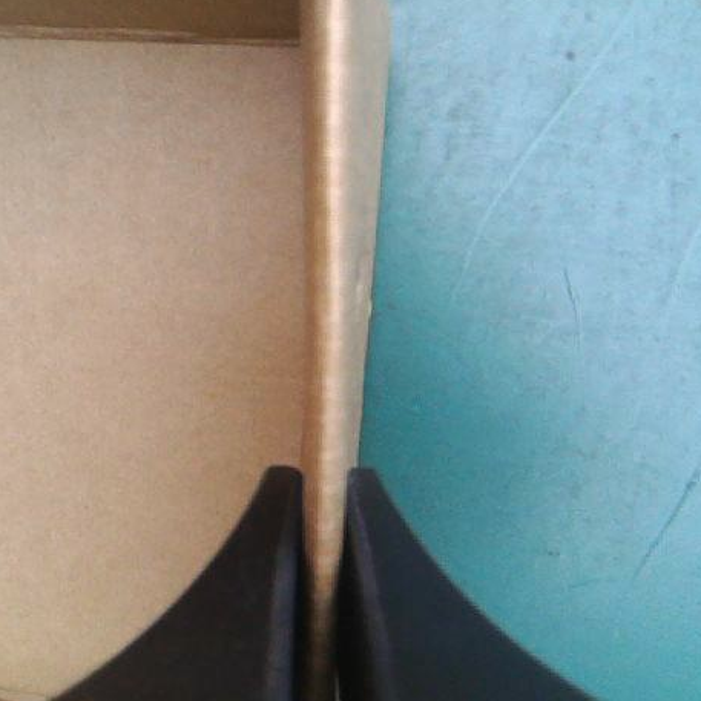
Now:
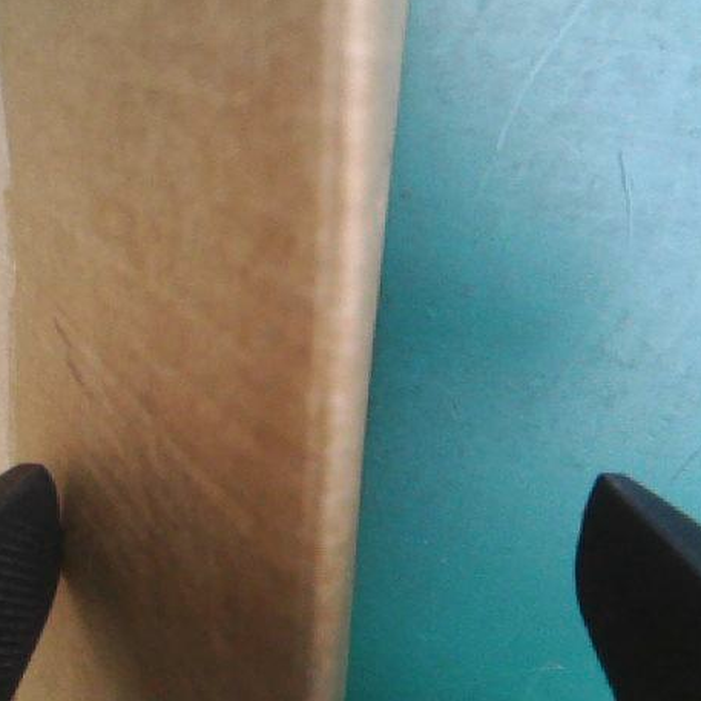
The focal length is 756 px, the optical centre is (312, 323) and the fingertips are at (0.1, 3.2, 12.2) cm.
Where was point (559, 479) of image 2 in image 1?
[535, 568]
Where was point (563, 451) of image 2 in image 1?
[538, 539]
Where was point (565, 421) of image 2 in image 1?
[538, 508]
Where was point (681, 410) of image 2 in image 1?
[641, 497]
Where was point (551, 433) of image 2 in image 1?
[526, 521]
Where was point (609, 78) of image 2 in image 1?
[552, 212]
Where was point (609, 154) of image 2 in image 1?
[557, 271]
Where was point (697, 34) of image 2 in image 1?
[619, 177]
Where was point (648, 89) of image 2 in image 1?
[583, 219]
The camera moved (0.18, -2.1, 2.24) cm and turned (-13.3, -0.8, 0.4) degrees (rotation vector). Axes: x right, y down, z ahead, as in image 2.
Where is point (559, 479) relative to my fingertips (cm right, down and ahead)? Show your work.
In image 1: (535, 568)
Lens distortion: small
With the camera's turn undone = (535, 568) rotated by (13.3, 0.8, -0.4) degrees = (537, 384)
Parallax in y = 384 − 479 = -95 px
Pixels from centre = 384 − 323 = 61 px
Depth = (focal length × move down − pixels from centre × move ahead) / parallax = (756 × (-2.1) − 61 × 2.24) / (-95) = (-1587.6 − 136.64) / (-95) = -1724.24 / (-95) = 18.1 cm
Right of the camera = (x − centre x) × depth / focal length = (559 − 312) × 18.1 / 756 = 5.9 cm
Down from the camera = (y − centre y) × depth / focal length = (479 − 323) × 18.1 / 756 = 3.7 cm
Offset = (right, down, depth) − fingertips = (5.9, 3.7, 18.1) − (0.1, 3.2, 12.2) = (5.8, 0.5, 5.9) cm
Between the fingers? no
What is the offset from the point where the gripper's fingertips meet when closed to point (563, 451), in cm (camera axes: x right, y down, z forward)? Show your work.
In image 1: (538, 539)
Lens distortion: small
With the camera's turn undone = (538, 539) rotated by (13.3, 0.8, -0.4) degrees = (542, 357)
Parallax in y = 357 − 451 = -94 px
Pixels from centre = 357 − 323 = 34 px
Depth = (focal length × move down − pixels from centre × move ahead) / parallax = (756 × (-2.1) − 34 × 2.24) / (-94) = (-1587.6 − 76.16) / (-94) = -1663.76 / (-94) = 17.7 cm
Right of the camera = (x − centre x) × depth / focal length = (563 − 312) × 17.7 / 756 = 5.9 cm
Down from the camera = (y − centre y) × depth / focal length = (451 − 323) × 17.7 / 756 = 3.0 cm
Offset = (right, down, depth) − fingertips = (5.9, 3.0, 17.7) − (0.1, 3.2, 12.2) = (5.8, -0.2, 5.5) cm
Between the fingers? no
